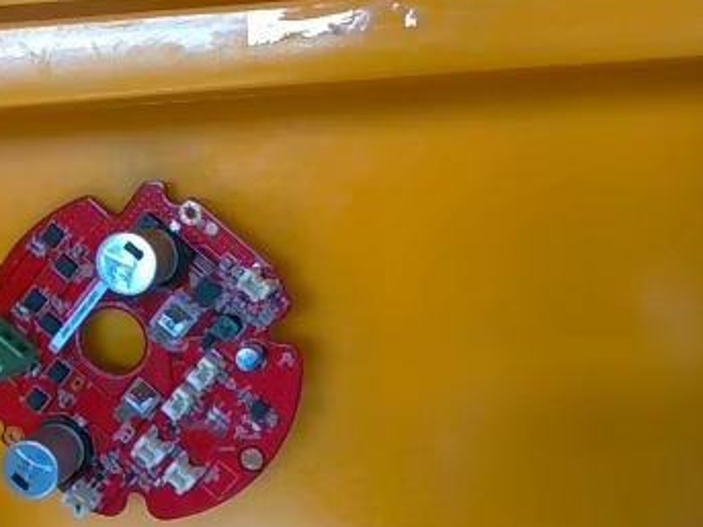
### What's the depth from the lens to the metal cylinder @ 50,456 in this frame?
20.9 cm

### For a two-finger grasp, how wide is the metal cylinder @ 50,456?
1.5 cm

